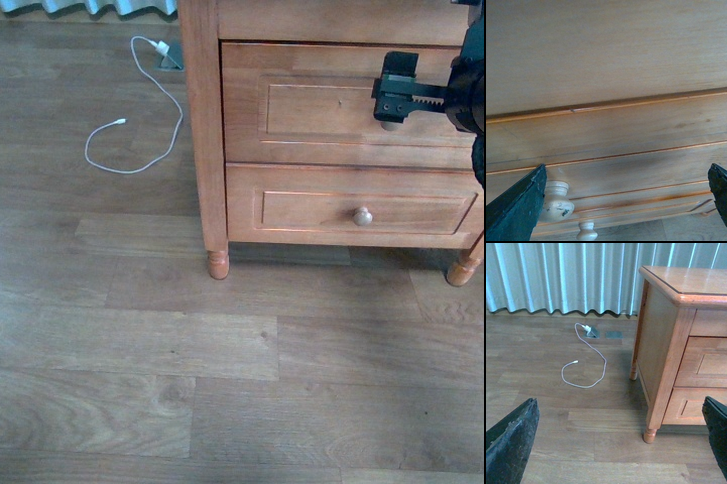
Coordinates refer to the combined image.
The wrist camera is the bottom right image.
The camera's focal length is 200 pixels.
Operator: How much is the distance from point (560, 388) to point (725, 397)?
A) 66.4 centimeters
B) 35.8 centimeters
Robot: A
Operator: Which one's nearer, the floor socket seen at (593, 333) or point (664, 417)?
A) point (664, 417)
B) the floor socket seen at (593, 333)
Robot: A
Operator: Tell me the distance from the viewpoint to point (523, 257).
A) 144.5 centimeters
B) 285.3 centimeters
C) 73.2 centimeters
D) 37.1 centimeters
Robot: A
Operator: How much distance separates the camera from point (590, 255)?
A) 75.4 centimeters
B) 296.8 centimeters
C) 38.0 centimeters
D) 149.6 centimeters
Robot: D
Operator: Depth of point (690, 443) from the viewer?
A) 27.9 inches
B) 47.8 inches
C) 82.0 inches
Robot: A
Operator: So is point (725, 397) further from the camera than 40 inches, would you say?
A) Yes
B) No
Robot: B
